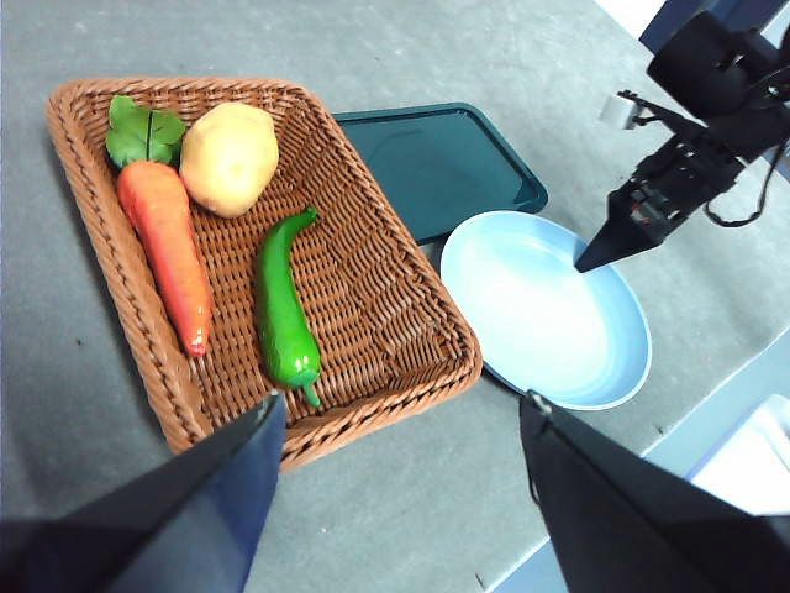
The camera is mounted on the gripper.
From the spot where the gripper fingertips meet, where is the orange carrot? I want three numbers in millimeters, along the camera axes x right, y up, z forward.
(-142, 55, 203)
To reach the pepper, what x, y, z offset in millimeters should be added to the fingertip position? Axes are the camera's: x right, y up, z forward.
(-74, 15, 209)
What is the vector from the point where the gripper's fingertips close together to the tan potato? Camera axes: x right, y up, z forward. Unit: millimeters.
(-113, 119, 234)
